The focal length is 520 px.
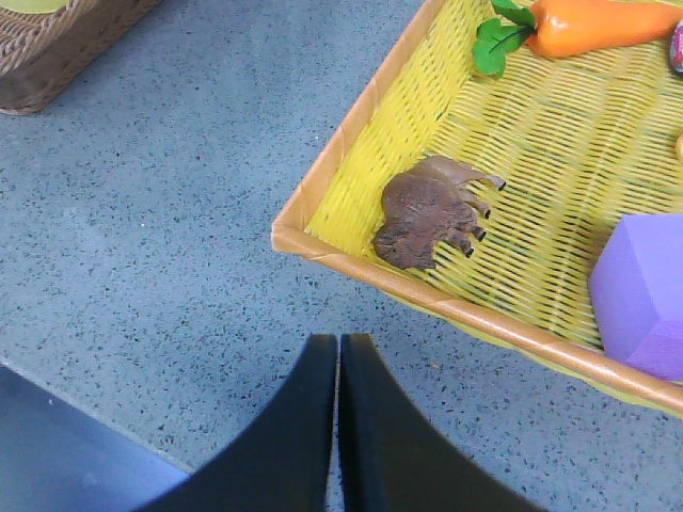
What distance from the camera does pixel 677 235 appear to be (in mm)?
248

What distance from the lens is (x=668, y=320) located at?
222mm

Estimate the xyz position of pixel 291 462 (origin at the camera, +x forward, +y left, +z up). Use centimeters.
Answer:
(6.7, 0.6, -2.8)

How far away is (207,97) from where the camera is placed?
0.39 m

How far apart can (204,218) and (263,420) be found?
27.3 cm

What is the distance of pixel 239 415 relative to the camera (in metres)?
0.27

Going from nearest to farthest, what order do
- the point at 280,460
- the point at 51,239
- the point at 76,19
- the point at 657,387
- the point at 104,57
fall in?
the point at 280,460 < the point at 657,387 < the point at 51,239 < the point at 76,19 < the point at 104,57

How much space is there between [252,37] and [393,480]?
42.2 cm

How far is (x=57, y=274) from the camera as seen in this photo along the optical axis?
31.5cm

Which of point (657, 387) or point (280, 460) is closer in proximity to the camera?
point (280, 460)

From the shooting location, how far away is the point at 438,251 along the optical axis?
0.984ft

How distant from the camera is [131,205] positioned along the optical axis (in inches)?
13.48

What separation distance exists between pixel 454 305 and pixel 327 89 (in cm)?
24.2

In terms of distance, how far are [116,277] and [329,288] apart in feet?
0.41

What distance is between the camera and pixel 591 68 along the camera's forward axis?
1.308 ft

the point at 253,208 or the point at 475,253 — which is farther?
the point at 253,208

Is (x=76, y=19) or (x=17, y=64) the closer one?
(x=17, y=64)

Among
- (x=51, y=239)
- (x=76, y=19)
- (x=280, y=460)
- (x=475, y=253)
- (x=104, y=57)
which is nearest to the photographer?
(x=280, y=460)

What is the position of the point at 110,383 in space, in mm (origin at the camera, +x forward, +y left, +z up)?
(280, 120, -74)

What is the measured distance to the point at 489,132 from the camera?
0.36 m

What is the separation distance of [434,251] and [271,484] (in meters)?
0.25

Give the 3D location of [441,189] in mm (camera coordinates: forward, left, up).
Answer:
(293, -58, 30)

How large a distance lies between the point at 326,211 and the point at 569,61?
0.26 metres
